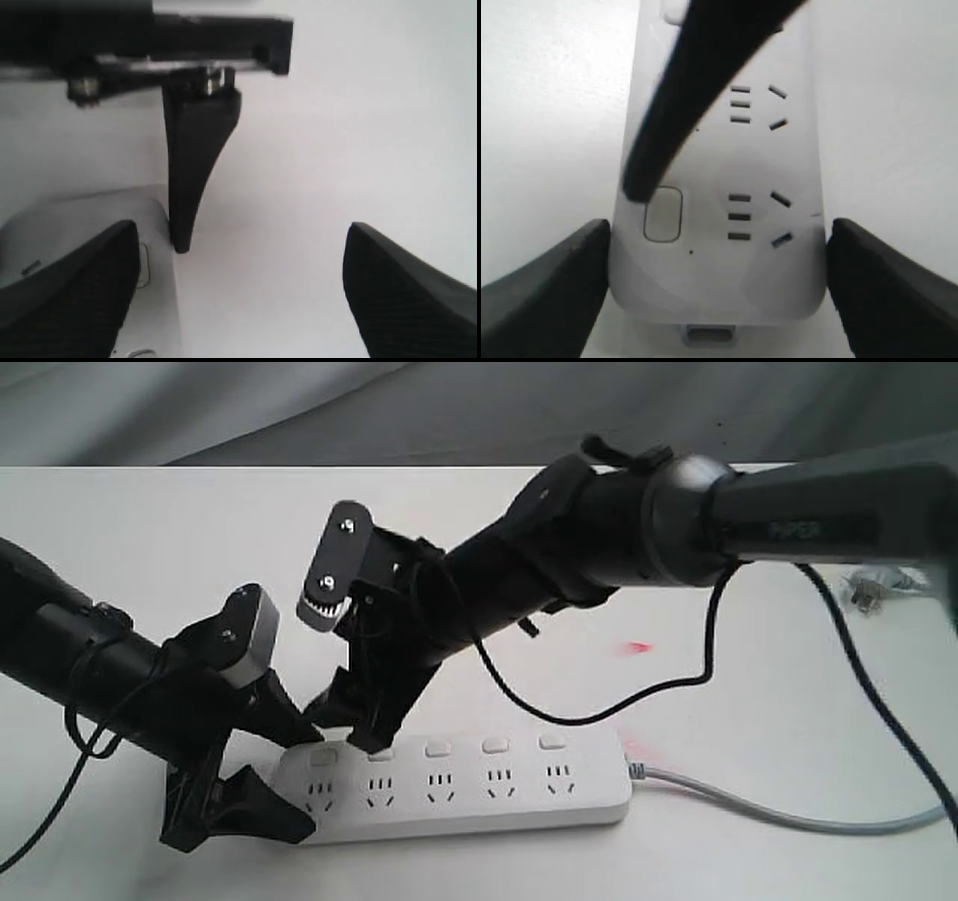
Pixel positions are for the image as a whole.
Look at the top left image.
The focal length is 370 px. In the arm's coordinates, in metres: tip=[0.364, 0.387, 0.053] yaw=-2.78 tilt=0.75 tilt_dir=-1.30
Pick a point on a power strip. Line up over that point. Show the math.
Power strip: at (82, 216)
Spot straight below the gripper: (225, 282)
Offset right in the image ≈ -0.066 m
Offset up in the image ≈ 0.026 m
Image right, in the arm's axes = (cos(yaw), sin(yaw)) = (cos(-2.78), sin(-2.78)) = (-0.935, -0.354)
Image up, in the arm's axes = (-sin(yaw), cos(yaw)) = (0.354, -0.935)
Move = offset right × image right + offset up × image up = -0.066 × (-0.935, -0.354) + 0.026 × (0.354, -0.935) = (0.071, -0.001) m
Goal = tip + move = (0.364, 0.387) + (0.071, -0.001) = (0.435, 0.386) m
Length of the move = √(0.071² + (-0.001)²) = 0.071 m
Lined up to begin with (within 0.02 m)? 0.071 ≥ 0.02, so no
